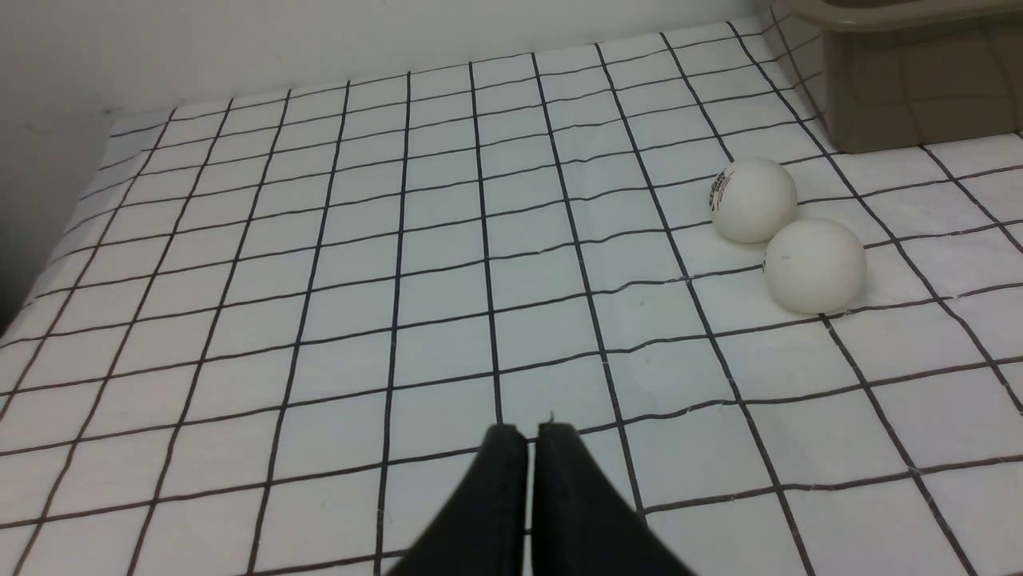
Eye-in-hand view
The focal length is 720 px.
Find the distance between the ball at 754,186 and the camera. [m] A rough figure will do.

about 0.35 m

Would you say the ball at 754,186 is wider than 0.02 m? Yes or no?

yes

